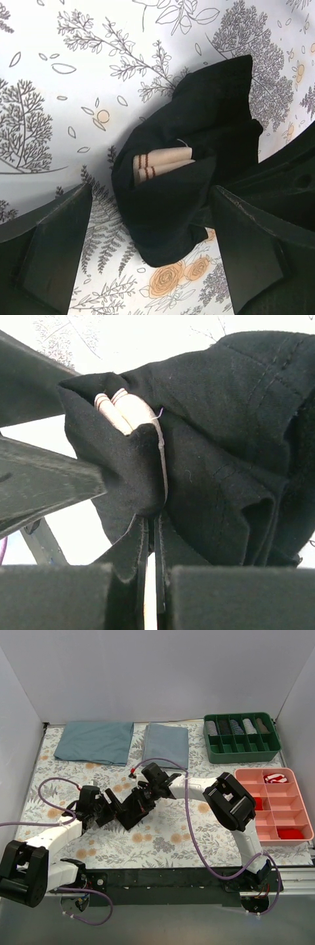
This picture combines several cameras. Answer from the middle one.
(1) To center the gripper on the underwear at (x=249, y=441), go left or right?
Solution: right
